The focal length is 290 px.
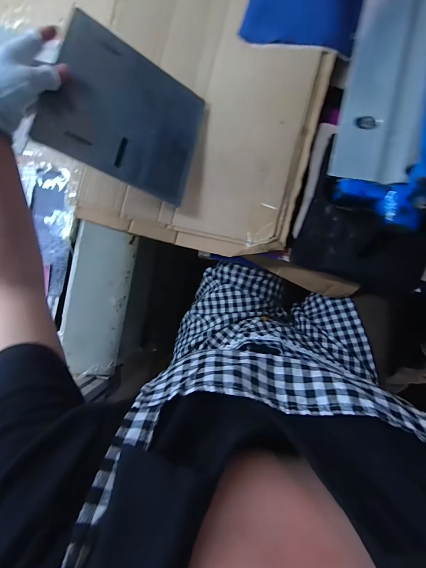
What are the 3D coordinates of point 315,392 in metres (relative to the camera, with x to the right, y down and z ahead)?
(0.086, 0.091, 0.258)

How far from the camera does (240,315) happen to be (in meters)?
0.553

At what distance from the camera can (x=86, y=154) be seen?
36.9 centimetres

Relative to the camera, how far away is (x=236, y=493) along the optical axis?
0.181 metres

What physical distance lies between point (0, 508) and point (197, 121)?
49.6 cm

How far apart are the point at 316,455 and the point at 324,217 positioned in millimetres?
349

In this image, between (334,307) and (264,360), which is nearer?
(264,360)

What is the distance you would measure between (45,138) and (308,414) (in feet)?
1.340

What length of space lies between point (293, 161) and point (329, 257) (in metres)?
0.161

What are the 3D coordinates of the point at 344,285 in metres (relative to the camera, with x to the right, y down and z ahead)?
(0.232, 0.000, 0.534)

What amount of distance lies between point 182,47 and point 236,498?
63.2 centimetres

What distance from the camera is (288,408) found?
24.6 centimetres

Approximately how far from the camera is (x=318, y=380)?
26.9 cm

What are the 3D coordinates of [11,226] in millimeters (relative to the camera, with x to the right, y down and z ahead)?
(-238, -68, 330)

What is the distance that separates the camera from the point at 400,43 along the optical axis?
0.284 m

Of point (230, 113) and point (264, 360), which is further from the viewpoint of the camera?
point (230, 113)

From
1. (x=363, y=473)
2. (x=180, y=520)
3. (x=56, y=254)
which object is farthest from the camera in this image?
(x=56, y=254)

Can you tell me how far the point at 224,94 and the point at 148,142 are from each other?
0.573 feet

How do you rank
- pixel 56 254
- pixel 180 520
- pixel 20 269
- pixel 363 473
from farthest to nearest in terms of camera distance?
pixel 56 254 → pixel 20 269 → pixel 363 473 → pixel 180 520

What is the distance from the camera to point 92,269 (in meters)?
0.519

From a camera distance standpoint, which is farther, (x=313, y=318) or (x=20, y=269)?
(x=313, y=318)

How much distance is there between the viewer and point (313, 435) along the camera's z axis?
21.4 centimetres

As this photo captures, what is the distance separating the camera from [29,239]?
351 millimetres
